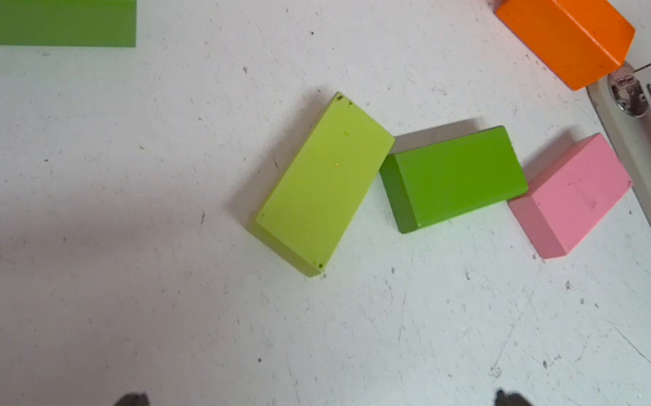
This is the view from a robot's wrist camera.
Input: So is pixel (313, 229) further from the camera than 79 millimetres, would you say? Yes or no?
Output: Yes.
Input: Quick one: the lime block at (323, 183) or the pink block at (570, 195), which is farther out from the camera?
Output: The pink block is farther.
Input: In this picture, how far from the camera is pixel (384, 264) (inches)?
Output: It's roughly 7.7 inches from the lens.
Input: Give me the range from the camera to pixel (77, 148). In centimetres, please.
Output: It's 16.3 centimetres away.
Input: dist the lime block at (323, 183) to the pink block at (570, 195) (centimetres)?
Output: I get 11.6 centimetres.
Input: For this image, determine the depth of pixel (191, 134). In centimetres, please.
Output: It's 17.8 centimetres away.
